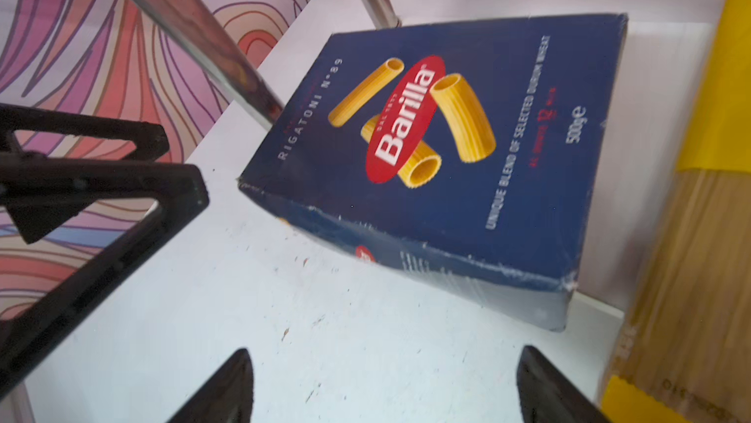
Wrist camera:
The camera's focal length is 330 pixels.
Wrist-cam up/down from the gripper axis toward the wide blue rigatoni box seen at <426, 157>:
up
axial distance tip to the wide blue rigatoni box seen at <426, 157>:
3.8 in
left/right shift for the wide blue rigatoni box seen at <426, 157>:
right 1.0 in
